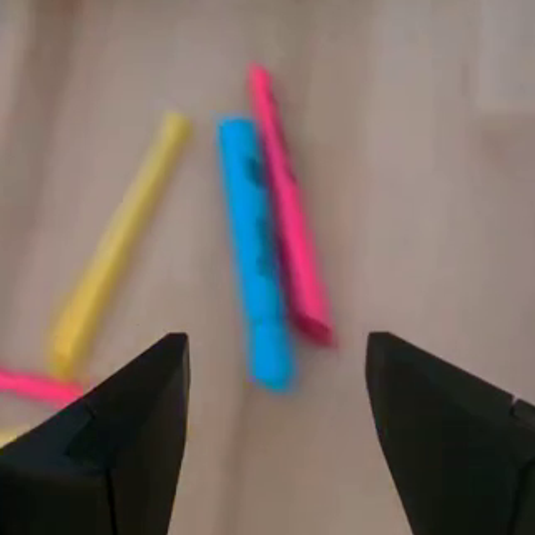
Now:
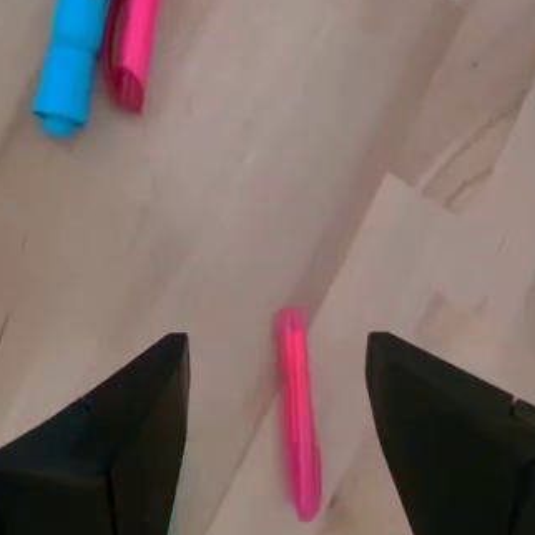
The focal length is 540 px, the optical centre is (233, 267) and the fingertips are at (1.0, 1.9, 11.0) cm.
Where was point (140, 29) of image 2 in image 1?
[308, 280]
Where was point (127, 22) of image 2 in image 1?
[296, 282]
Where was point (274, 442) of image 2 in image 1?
out of view
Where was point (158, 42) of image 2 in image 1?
[326, 281]
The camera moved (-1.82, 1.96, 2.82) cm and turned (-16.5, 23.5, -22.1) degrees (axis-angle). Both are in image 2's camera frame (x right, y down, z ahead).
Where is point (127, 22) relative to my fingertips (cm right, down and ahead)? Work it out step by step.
Same point in image 1: (296, 282)
Lens distortion: small
Without the rotation = (296, 282) rotated by (16.5, -23.5, 22.1) degrees = (93, 102)
Shift in y = 102 − 22 = 80 px
Pixels from centre = 102 − 267 = -165 px
Depth = (focal length × move down − pixels from centre × move ahead) ÷ shift = (540 × 1.96 − (-165) × 2.82) ÷ 80 = (1058.4 − (-465.3)) ÷ 80 = 1523.7 ÷ 80 = 19.0 cm
Right of the camera = (x − centre x) × depth ÷ focal length = (127 − 233) × 19.0 ÷ 540 = -3.7 cm
Down from the camera = (y − centre y) × depth ÷ focal length = (22 − 267) × 19.0 ÷ 540 = -8.6 cm
Offset = (right, down, depth) − fingertips = (-3.7, -8.6, 19.0) − (1.0, 1.9, 11.0) = (-4.7, -10.5, 8.0) cm
Between the fingers? no
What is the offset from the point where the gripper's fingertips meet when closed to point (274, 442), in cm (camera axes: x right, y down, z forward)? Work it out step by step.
Same point in image 1: out of view, so can't triangulate
Estimated depth ≈ 22.4 cm
Right of the camera = (x − centre x) × depth ÷ focal length = (274 − 233) × 22.4 ÷ 540 = 1.7 cm
Down from the camera = (y − centre y) × depth ÷ focal length = (442 − 267) × 22.4 ÷ 540 = 7.3 cm
Offset = (right, down, depth) − fingertips = (1.7, 7.3, 22.4) − (1.0, 1.9, 11.0) = (0.7, 5.4, 11.4) cm
Between the fingers? no
